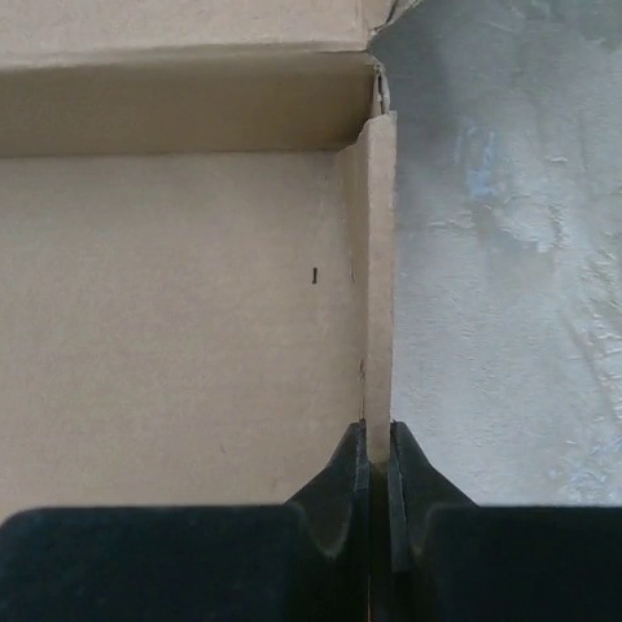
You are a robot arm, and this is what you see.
gripper to the box located at <112, 167>: go left or go right?
The box located at <112, 167>? left.
tcp to the box located at <112, 167> along the approach axis, how far
The box located at <112, 167> is 2.6 inches ahead.
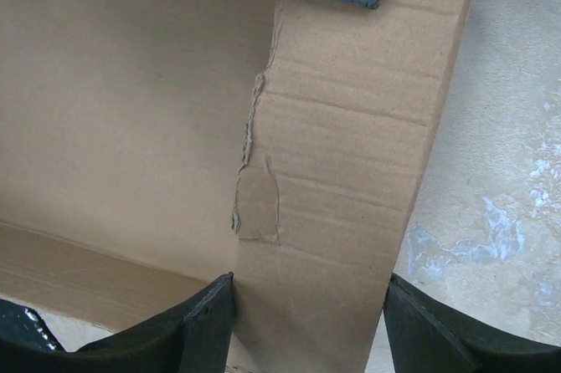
gripper to the cardboard located at <105, 87>: go left or go right?
The cardboard located at <105, 87>? left.
tcp to the cardboard located at <105, 87> along the approach axis, how far
The cardboard located at <105, 87> is 4.1 inches ahead.
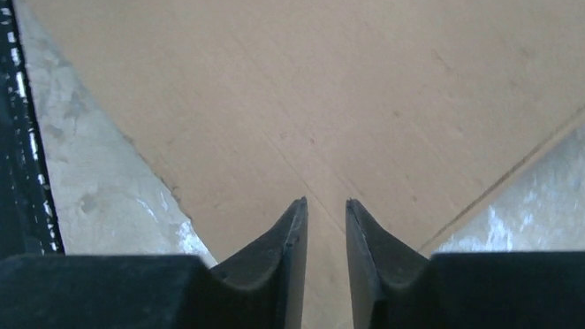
tcp to the cardboard located at <334, 57> along the approach axis, how far
The cardboard located at <334, 57> is 3.4 inches ahead.
